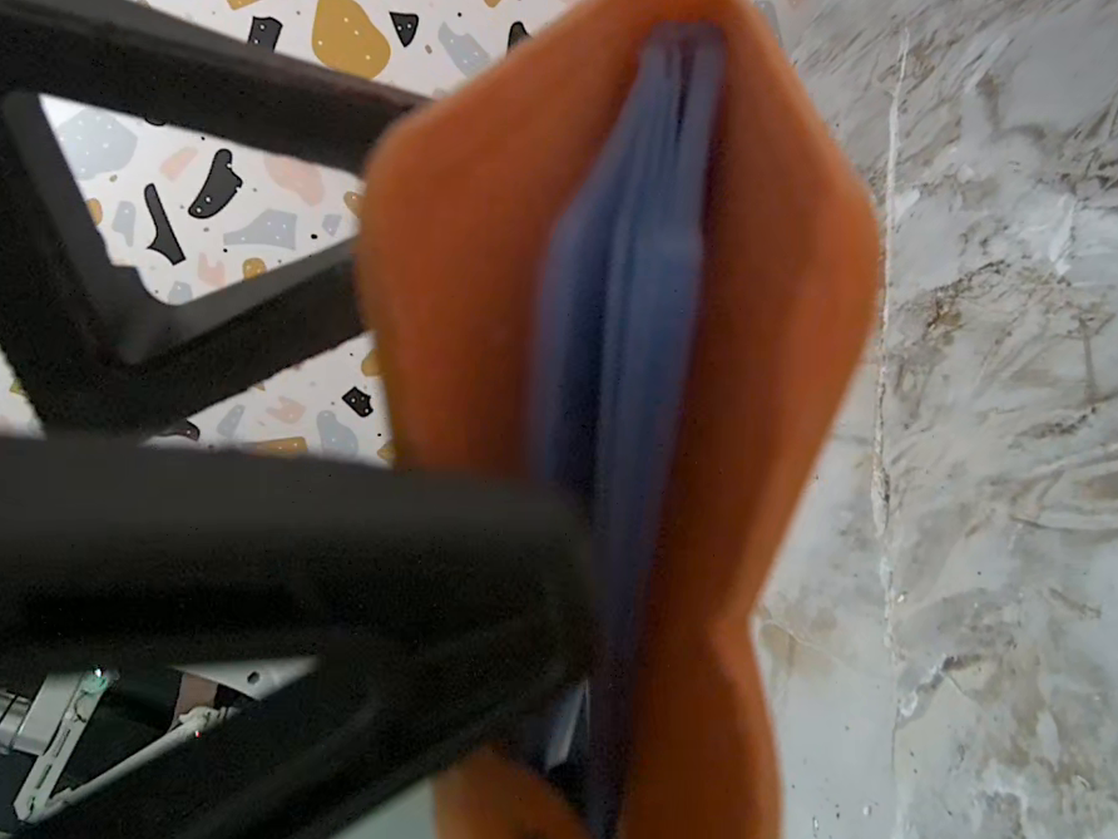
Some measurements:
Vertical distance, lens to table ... 22.6 cm
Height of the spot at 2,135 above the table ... 26.5 cm
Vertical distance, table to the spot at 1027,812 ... 0.0 cm
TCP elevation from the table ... 17.6 cm
